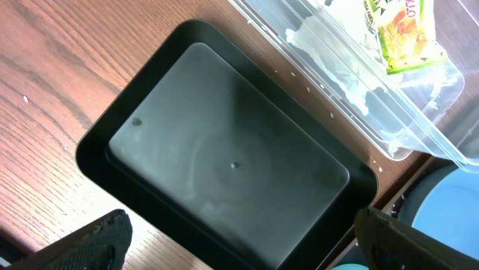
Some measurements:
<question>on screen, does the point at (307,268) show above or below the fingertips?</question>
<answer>In the 2D image, the point at (307,268) is below the fingertips.</answer>
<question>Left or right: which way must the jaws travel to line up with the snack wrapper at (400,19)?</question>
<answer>Right, as far as I can tell.</answer>
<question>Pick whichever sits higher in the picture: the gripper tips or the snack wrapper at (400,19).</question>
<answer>In the picture, the snack wrapper at (400,19) appears higher than the gripper tips.</answer>
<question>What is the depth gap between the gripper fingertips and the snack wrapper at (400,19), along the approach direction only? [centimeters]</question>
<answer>About 19.3 cm along the axis.</answer>
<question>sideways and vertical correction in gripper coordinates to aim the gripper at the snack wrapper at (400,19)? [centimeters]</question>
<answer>It's 15.7 cm right and 7.1 cm up.</answer>
